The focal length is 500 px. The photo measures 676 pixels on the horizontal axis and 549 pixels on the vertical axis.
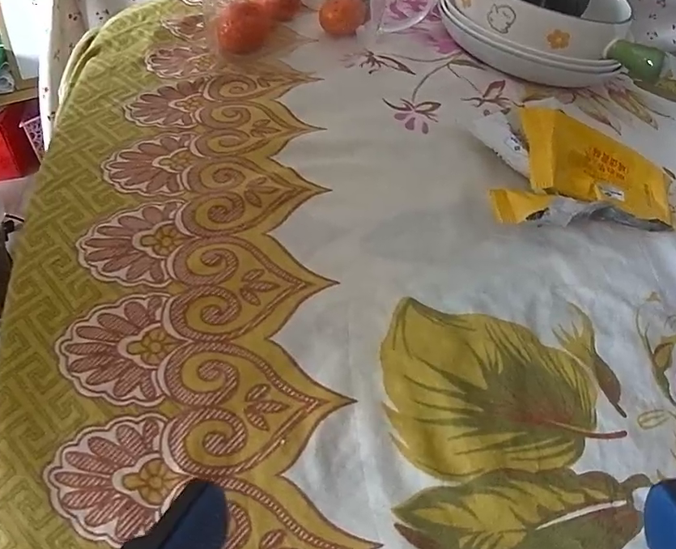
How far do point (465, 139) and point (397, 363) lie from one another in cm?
16.9

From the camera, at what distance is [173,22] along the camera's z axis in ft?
1.220

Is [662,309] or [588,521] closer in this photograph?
[588,521]

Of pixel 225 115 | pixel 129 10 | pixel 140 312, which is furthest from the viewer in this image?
pixel 129 10

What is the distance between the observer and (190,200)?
261mm

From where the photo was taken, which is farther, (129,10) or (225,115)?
(129,10)

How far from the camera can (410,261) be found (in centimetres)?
24.6

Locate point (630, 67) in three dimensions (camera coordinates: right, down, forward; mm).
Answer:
(212, -169, 311)

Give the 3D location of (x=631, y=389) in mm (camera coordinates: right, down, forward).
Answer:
(145, 55, 212)

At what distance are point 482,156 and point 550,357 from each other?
0.464 feet

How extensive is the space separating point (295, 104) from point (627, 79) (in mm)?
322

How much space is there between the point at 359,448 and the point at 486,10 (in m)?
0.320

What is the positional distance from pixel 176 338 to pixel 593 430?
0.635 feet

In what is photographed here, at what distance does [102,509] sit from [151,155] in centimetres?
19.8

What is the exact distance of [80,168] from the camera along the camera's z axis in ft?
0.899

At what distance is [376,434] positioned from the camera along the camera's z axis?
193mm

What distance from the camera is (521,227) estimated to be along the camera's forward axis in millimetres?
268

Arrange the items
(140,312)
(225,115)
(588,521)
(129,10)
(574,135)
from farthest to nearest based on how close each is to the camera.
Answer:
1. (129,10)
2. (225,115)
3. (574,135)
4. (140,312)
5. (588,521)

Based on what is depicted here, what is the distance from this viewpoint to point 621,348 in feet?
0.740

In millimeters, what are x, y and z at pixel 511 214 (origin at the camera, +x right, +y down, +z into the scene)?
(91, -34, 254)

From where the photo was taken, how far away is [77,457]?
17.7cm

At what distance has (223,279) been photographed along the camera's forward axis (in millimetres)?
233

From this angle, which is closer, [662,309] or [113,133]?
[662,309]
